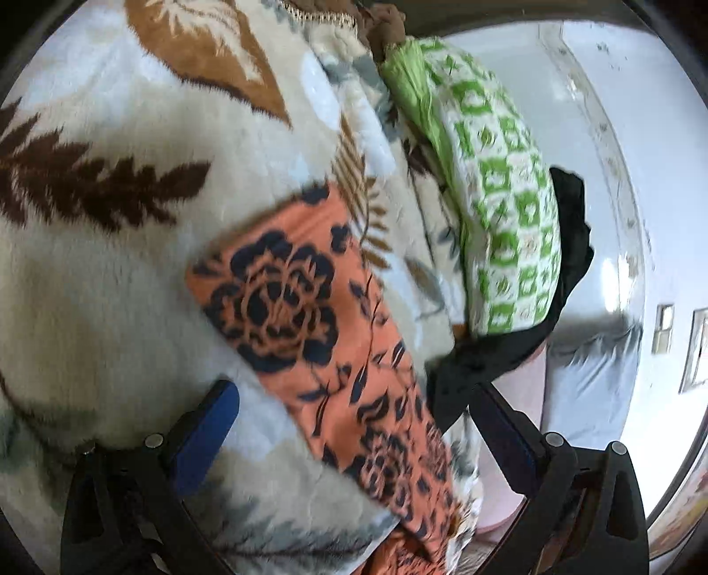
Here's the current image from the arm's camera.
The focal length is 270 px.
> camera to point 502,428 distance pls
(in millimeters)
I'd say 77 mm.
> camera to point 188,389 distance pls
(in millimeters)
I'd say 90 mm.
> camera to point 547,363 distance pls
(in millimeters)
I'd say 588 mm.
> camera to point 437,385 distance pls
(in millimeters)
I'd say 307 mm.
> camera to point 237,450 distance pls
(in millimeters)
I'd say 103 mm.
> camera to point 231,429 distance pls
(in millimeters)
I'd say 102 mm.
